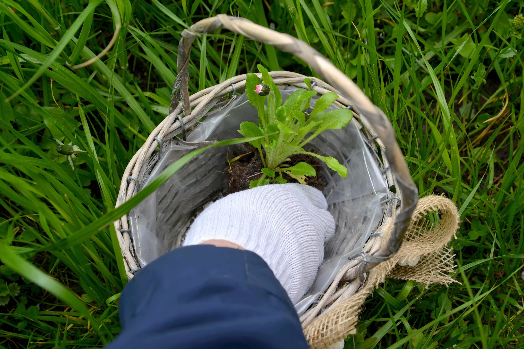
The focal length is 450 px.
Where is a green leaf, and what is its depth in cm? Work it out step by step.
Location: (254, 96)
Endpoints: (249, 73), (264, 127)
Apparent span = sqrt((264 - 249)**2 + (127 - 73)**2) = 56 px
Actual span ~ 4.1 cm
Distance from the camera = focal length * actual span / apparent span = 450 * 4.1 / 56 = 32.9 cm
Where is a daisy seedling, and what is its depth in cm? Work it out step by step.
Location: (289, 127)
Endpoints: (259, 64), (311, 175)
Apparent span = sqrt((311 - 259)**2 + (175 - 64)**2) = 123 px
Actual span ~ 9.1 cm
Distance from the camera = focal length * actual span / apparent span = 450 * 9.1 / 123 = 33.3 cm
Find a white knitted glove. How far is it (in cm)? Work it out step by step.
Location: (272, 230)
Endpoints: (203, 211), (323, 244)
Apparent span = sqrt((323 - 203)**2 + (244 - 211)**2) = 124 px
Actual span ~ 8.4 cm
Distance from the camera = focal length * actual span / apparent span = 450 * 8.4 / 124 = 30.5 cm
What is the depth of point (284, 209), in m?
0.311
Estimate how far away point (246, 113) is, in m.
0.385
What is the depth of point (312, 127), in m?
0.334
